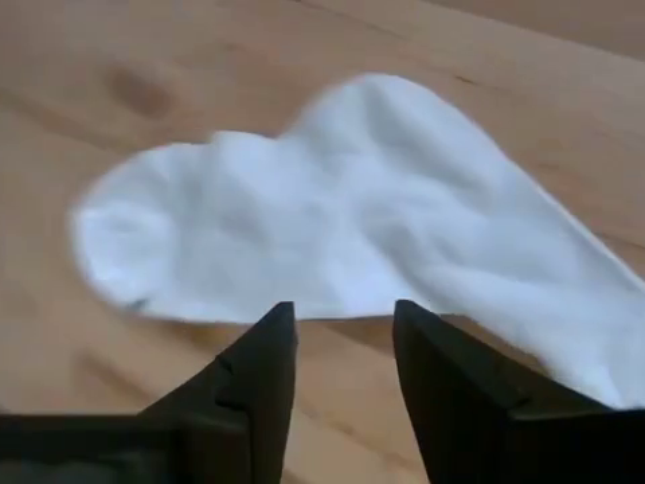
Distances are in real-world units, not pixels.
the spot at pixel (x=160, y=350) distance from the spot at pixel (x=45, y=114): 14.0 centimetres
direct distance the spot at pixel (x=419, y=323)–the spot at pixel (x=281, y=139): 11.4 centimetres
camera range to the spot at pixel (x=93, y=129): 21.6 centimetres
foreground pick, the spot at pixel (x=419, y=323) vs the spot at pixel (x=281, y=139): the spot at pixel (x=419, y=323)
